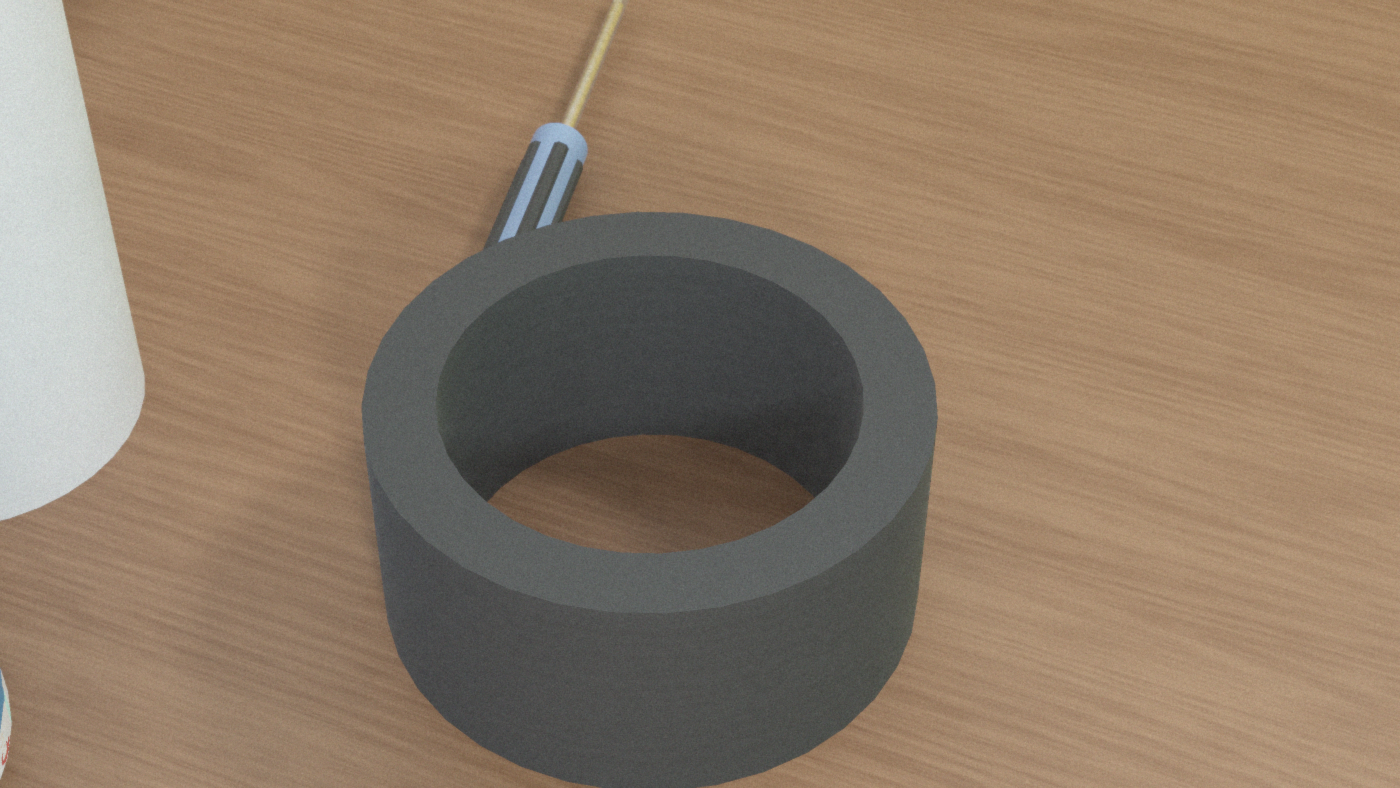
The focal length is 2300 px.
In this picture, how far from the camera is the spot at pixel <530, 399> in cm? Just the number.
45.1
please estimate depth for the spot at pixel <617, 229>
Answer in cm. Just the number.
44.2
I'd like to know the distance between the spot at pixel <530, 399> and the spot at pixel <1008, 83>. Answer in cm. Just the number.
17.0
Can you tell how far the spot at pixel <1008, 83> is from the camera in cm? Just the number.
55.8
Tell me the distance from the camera to the spot at pixel <1045, 89>. Answer in cm. Just the number.
55.6
In this image, is the spot at pixel <413, 660> over 26cm away from the camera? Write 1 for yes and 0 for no.
1
